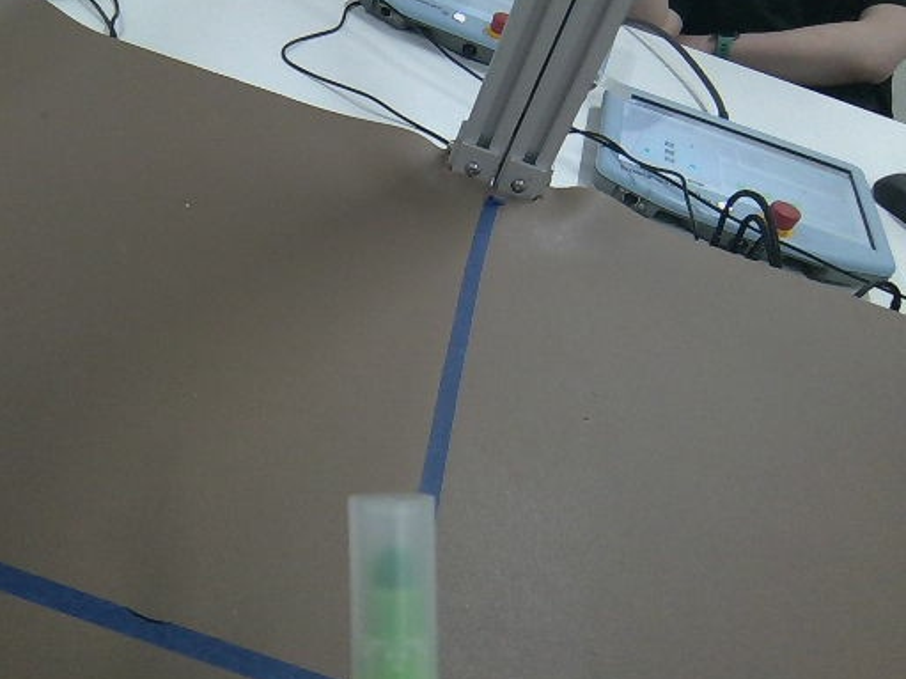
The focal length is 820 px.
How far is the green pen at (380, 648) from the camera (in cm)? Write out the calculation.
True span ≈ 1.6 cm
Edge pixels: (351, 649), (434, 648)
Span in pixels = √((434 − 351)² + (649 − 648)²) = 83 px
Distance from the camera = focal length × true span ÷ span in pixels = 820 × 1.6 ÷ 83 = 15.8 cm
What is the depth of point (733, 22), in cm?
134.8
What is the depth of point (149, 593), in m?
0.311
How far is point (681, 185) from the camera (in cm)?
78.0
